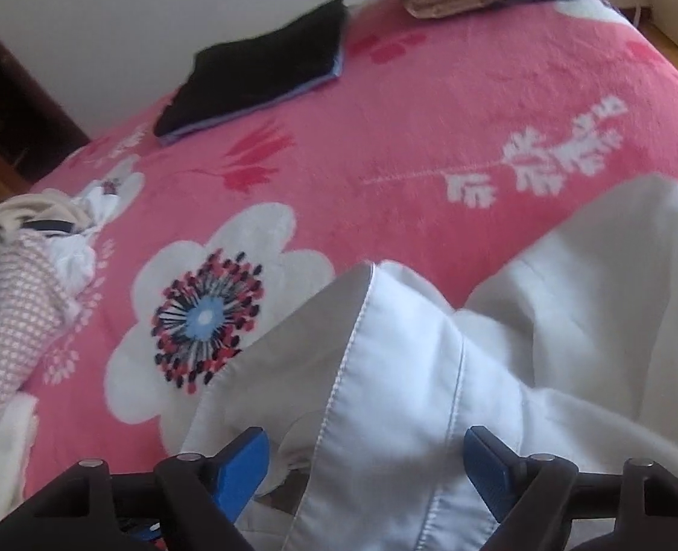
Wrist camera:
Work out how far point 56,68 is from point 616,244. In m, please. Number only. 2.12
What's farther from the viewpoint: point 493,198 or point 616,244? point 493,198
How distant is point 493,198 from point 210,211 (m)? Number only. 0.29
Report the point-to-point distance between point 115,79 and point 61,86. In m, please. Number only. 0.30
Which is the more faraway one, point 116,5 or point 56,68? point 56,68
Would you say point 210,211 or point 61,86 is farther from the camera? point 61,86
